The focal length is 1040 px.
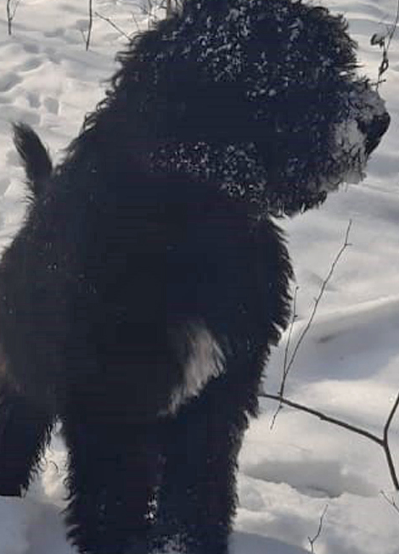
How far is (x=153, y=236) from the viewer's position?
6.56ft

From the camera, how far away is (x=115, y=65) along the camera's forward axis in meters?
6.14

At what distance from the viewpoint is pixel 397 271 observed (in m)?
4.32

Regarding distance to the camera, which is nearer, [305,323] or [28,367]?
[28,367]

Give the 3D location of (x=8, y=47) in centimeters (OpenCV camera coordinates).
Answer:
(-115, -138, 627)

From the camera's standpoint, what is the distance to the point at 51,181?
2.25 m

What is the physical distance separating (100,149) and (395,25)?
17.6ft

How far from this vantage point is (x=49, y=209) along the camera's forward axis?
7.16 ft

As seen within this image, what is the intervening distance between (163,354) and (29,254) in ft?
1.37

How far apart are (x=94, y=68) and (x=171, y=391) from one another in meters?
4.38

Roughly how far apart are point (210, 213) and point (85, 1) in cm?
546

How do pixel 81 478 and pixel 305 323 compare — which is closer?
pixel 81 478

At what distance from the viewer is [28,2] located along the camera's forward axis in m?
7.06

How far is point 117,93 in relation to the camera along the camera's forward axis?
6.99 ft

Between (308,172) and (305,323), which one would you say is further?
(305,323)

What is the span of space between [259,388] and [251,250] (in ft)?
1.03

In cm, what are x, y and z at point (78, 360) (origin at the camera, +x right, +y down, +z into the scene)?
(-23, 16, 203)

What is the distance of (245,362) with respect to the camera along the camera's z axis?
2132 mm

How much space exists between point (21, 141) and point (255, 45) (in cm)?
67

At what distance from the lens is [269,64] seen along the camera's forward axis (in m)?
2.05

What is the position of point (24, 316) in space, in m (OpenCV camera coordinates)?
(-0.36, 0.08, 2.19)
